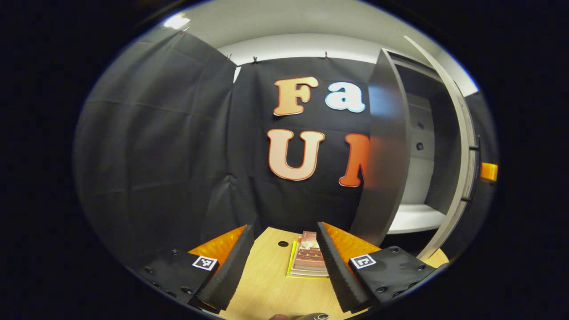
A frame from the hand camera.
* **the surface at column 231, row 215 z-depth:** 0.835 m
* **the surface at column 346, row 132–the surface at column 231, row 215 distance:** 0.919 m
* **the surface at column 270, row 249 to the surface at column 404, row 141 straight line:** 0.734 m
